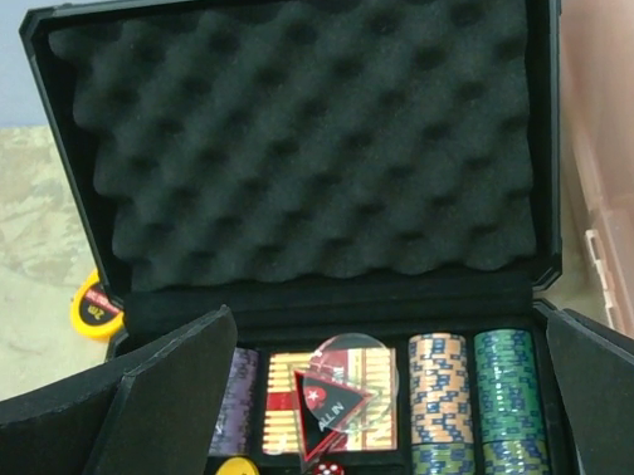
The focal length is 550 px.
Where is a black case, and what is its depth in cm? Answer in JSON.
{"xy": [458, 299], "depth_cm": 37.4}
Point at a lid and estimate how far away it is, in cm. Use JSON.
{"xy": [302, 121], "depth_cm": 35.2}
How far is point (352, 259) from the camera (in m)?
0.382
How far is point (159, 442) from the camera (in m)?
0.096
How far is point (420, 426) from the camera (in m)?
0.345
